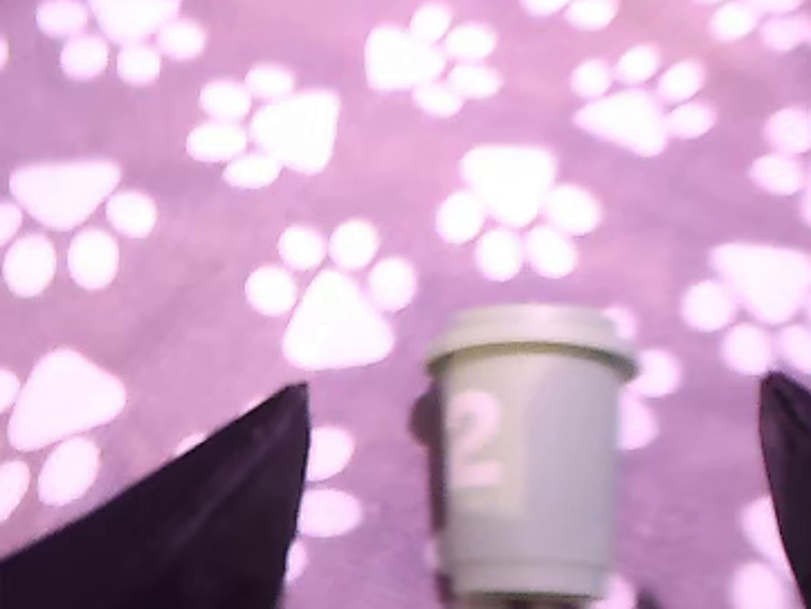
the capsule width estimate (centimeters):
2.4
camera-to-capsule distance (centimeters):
13.3
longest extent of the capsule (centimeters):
3.7
